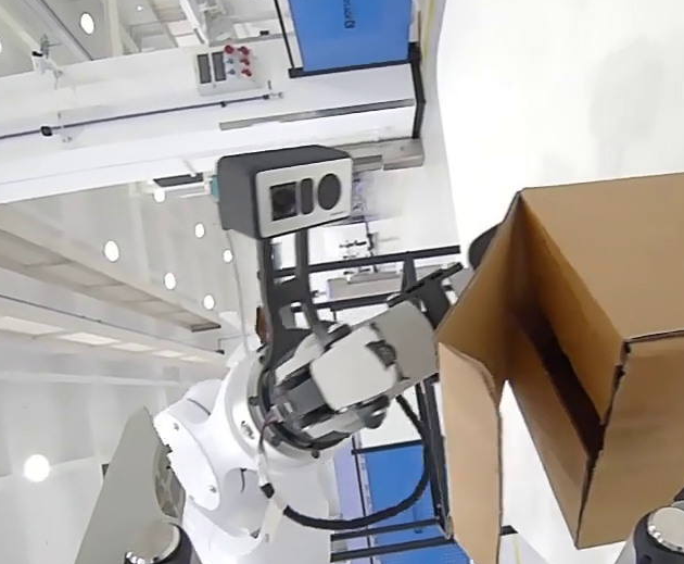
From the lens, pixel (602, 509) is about 13.2 centimeters away.
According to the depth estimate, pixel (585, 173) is 30.2 centimeters from the camera.
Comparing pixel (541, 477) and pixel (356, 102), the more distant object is pixel (356, 102).
